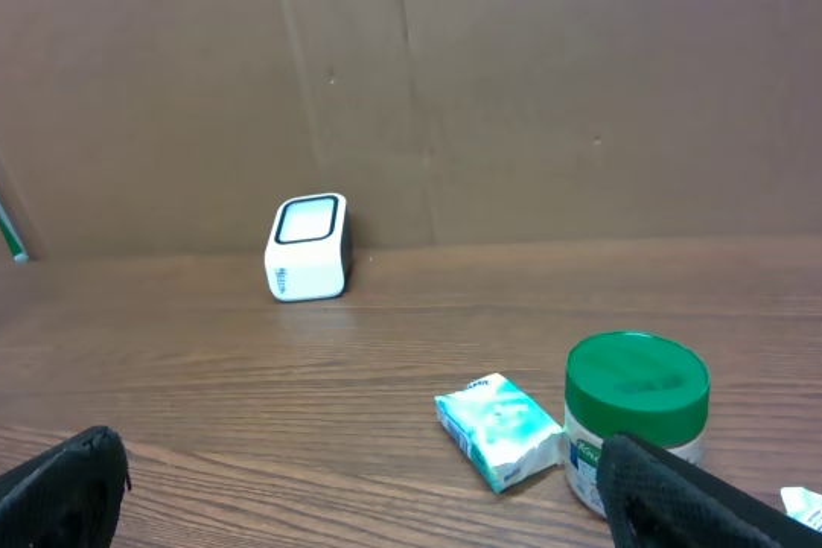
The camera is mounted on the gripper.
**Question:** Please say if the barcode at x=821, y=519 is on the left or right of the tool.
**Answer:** right

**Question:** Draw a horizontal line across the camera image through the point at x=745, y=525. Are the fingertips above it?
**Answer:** yes

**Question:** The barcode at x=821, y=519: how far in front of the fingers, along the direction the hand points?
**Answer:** 3.1in

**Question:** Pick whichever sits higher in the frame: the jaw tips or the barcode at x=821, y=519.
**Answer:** the jaw tips

